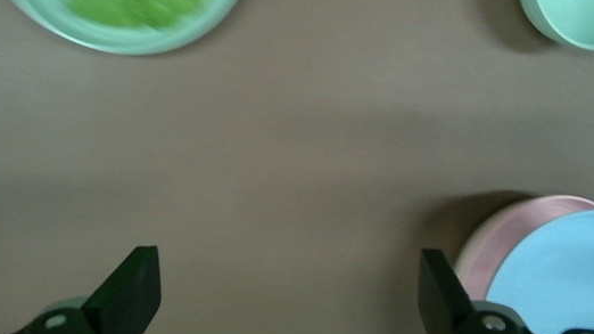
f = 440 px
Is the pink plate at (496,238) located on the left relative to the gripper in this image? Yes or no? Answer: No.
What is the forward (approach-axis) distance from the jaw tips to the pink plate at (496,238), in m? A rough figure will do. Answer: 0.22
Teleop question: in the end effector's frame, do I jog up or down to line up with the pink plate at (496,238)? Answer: down
